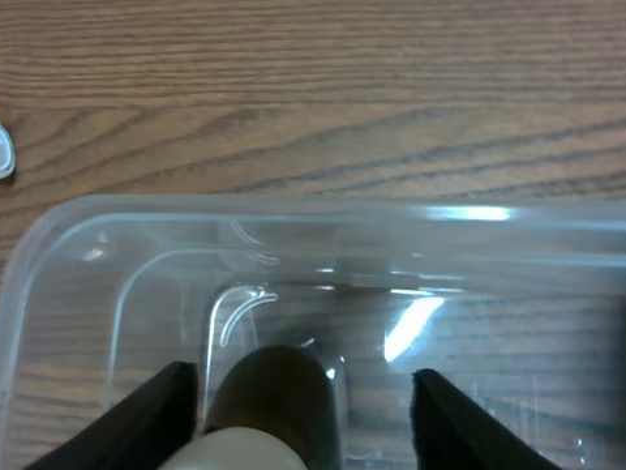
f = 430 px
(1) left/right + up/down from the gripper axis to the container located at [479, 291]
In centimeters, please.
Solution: It's 7.1cm to the right and 2.2cm down in the gripper's frame.
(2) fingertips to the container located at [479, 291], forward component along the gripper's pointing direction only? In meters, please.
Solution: Roughly 0.072m ahead of the tips.
